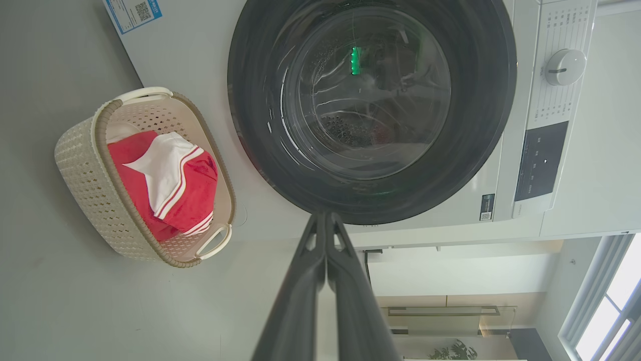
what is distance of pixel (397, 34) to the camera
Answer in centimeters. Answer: 40.4 cm.
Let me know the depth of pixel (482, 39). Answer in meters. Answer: 0.334 m.
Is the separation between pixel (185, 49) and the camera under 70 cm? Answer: Yes.
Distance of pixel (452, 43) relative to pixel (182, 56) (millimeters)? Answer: 470 mm.
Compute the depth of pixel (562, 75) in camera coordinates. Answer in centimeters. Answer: 37.3 cm.
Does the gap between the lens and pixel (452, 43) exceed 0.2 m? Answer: Yes.
